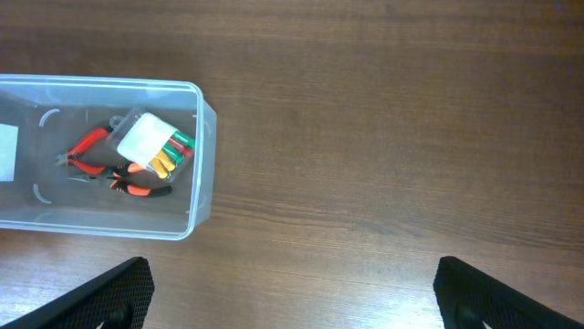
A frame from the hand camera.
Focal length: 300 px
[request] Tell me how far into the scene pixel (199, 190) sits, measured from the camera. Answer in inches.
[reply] Roughly 13.7 in.
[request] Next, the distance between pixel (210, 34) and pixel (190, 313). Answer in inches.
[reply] Roughly 16.6 in.
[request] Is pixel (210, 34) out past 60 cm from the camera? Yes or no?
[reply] No.
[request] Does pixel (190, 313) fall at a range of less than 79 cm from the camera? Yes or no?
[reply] Yes.
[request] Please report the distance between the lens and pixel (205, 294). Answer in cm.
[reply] Roughly 43.3 cm.
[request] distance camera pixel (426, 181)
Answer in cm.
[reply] Roughly 42.3 cm.
